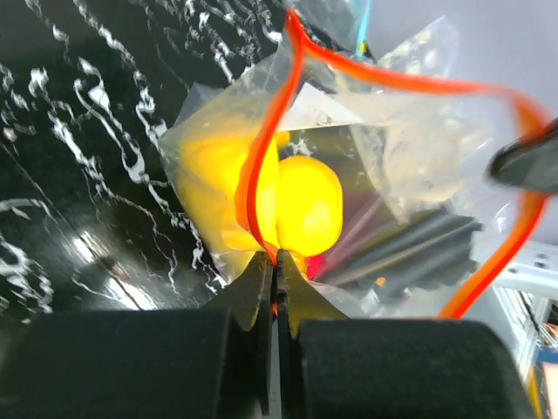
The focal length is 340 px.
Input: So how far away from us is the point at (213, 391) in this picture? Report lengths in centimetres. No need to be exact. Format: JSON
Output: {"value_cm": 3}
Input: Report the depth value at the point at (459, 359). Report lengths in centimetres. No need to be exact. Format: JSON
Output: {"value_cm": 3}
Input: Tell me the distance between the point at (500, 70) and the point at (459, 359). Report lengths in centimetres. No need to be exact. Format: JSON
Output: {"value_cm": 63}
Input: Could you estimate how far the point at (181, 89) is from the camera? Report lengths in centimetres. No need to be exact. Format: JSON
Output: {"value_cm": 36}
